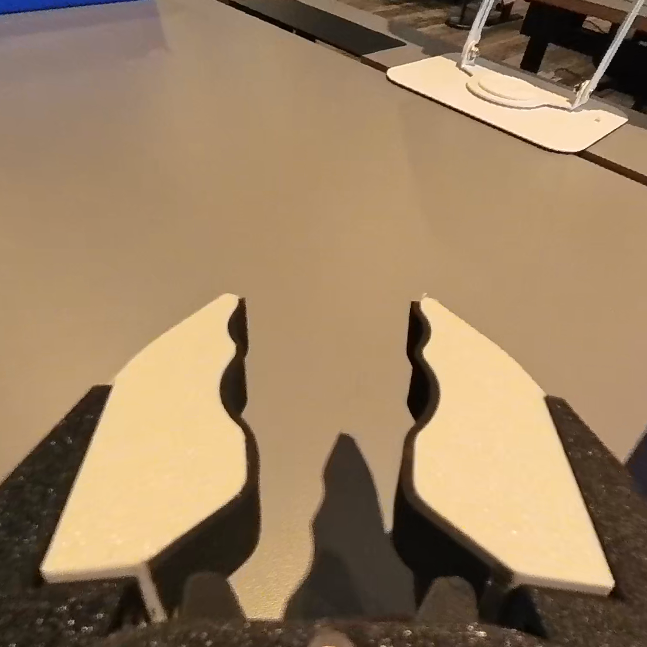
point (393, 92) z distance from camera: 0.49 m
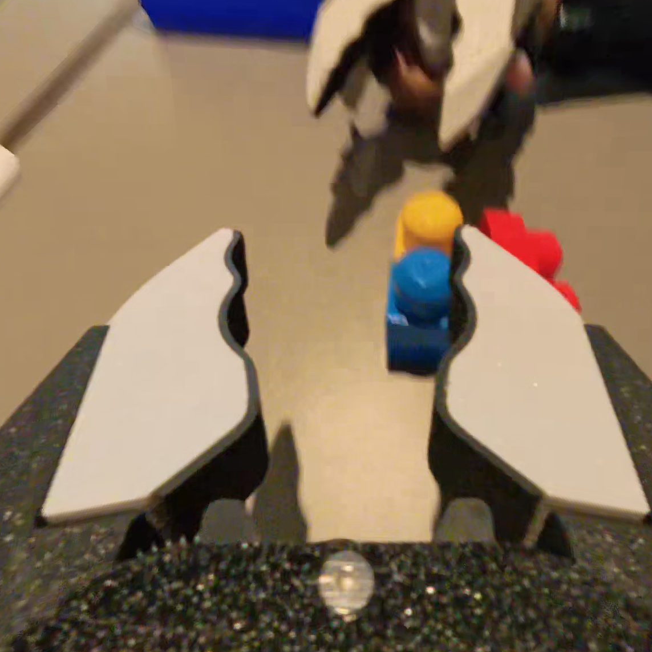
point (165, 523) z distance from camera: 0.07 m
